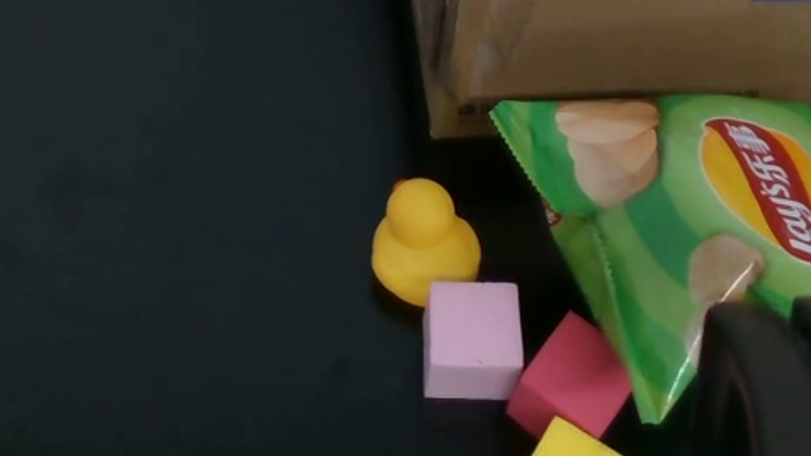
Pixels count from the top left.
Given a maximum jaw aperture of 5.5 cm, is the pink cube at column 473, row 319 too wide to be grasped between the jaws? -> No.
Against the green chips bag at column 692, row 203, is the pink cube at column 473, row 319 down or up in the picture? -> Down.
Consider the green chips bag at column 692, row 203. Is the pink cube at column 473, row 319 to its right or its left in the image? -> Left.
